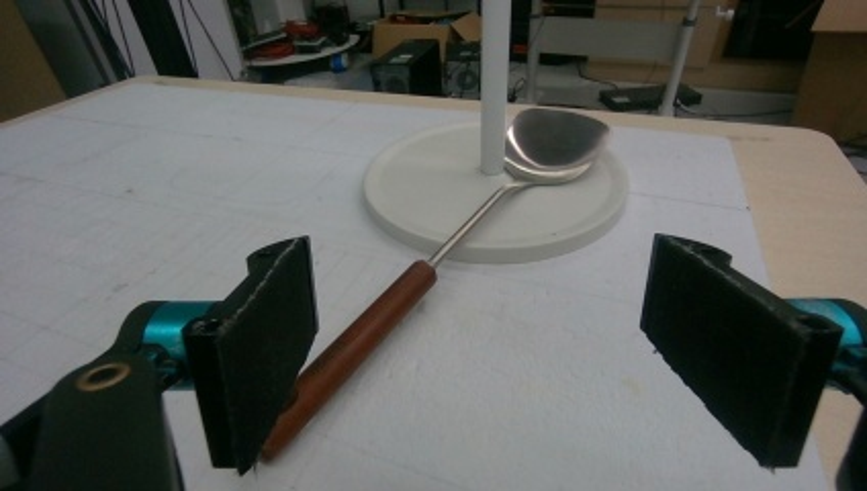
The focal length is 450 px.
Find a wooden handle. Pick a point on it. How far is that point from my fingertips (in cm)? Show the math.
Where the fingertips would meet: at (468, 270), depth ~ 11.2 cm
Wooden handle: at (332, 367), depth ~ 20.7 cm
Forward = object depth - fingertip depth = 20.7 - 11.2 = 9.5 cm
Right of the fingertips ~ -5.6 cm
Down from the fingertips ~ 5.1 cm
Distance = sqrt(forward**2 + right**2 + down**2) = sqrt(9.5**2 + (-5.6)**2 + 5.1**2) = 12.1 cm
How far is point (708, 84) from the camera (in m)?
2.229
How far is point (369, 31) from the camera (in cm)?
319.8
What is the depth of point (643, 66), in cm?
226.0
